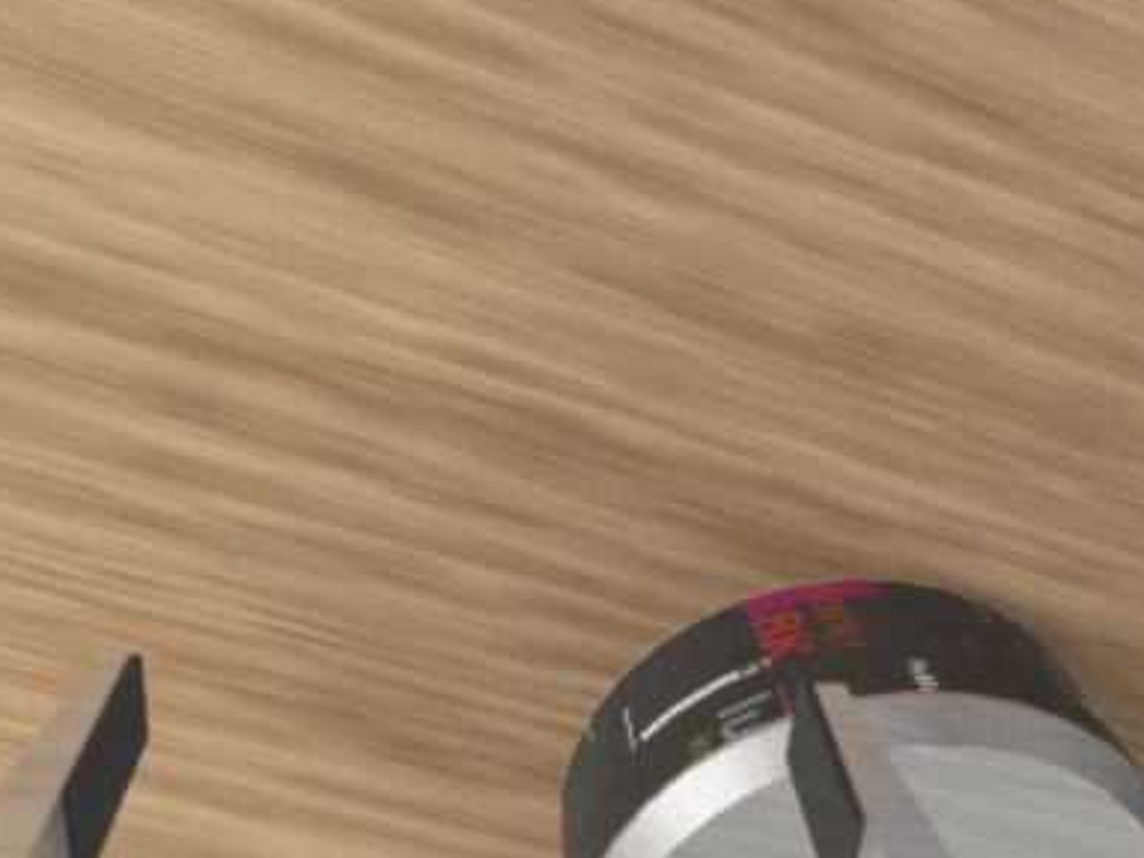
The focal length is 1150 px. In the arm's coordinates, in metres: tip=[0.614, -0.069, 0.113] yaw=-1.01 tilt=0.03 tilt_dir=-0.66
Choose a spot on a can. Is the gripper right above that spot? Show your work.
Can: pixel (942, 713)
Where the gripper would land: (470, 463)
Gap right in the image ≈ 0.059 m
Gap up in the image ≈ -0.017 m
Image right, in the arm's axes = (cos(yaw), sin(yaw)) = (cos(-1.01), sin(-1.01)) = (0.532, -0.847)
Image up, in the arm's axes = (-sin(yaw), cos(yaw)) = (0.847, 0.532)
Move = gap right × image right + gap up × image up = 0.059 × (0.532, -0.847) + (-0.017) × (0.847, 0.532) = (0.017, -0.059) m
New position = tip + move = (0.614, -0.069) + (0.017, -0.059) = (0.631, -0.128) m
Distance to move = √(0.017² + (-0.059)²) = 0.061 m
Lined up (within 0.02 m)? 0.061 ≥ 0.02, so no
